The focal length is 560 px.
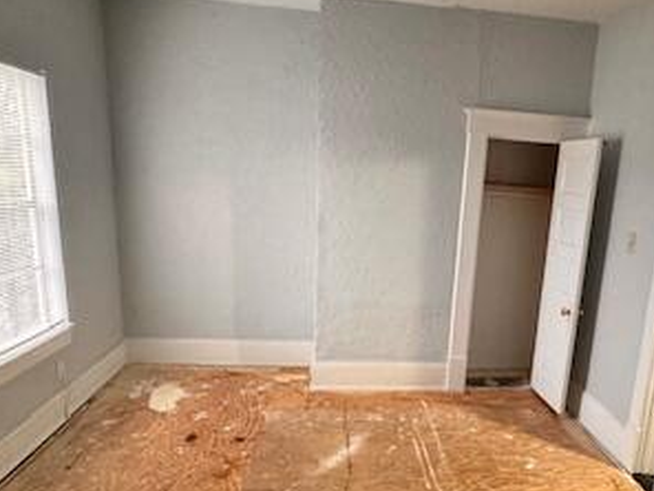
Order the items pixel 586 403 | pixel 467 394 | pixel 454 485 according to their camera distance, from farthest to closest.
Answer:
pixel 467 394 > pixel 586 403 > pixel 454 485

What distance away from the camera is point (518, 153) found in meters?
4.62

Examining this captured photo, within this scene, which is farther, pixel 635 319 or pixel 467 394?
pixel 467 394

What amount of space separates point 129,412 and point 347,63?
109 inches

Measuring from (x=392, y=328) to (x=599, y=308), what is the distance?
5.13 feet

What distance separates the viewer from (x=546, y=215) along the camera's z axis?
4563 mm

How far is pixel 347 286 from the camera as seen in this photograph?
4265 millimetres

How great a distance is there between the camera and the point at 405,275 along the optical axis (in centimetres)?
423

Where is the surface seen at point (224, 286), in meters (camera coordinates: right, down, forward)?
(-0.77, 0.36, 4.78)

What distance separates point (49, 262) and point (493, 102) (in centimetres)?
309

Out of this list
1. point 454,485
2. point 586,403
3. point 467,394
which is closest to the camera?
point 454,485

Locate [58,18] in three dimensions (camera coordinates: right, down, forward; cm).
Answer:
(-151, -129, 396)

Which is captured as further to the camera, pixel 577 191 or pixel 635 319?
pixel 577 191

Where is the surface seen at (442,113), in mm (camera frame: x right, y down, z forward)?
(871, -925, 4094)

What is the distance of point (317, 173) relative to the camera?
442 cm

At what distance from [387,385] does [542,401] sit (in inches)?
48.0

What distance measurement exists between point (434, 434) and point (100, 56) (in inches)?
137

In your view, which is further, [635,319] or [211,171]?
[211,171]

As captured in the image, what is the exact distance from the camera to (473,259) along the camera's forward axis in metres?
4.14

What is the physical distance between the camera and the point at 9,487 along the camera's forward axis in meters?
3.00

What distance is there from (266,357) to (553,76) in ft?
10.4

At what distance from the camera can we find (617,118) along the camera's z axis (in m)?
3.51

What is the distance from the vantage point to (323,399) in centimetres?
409
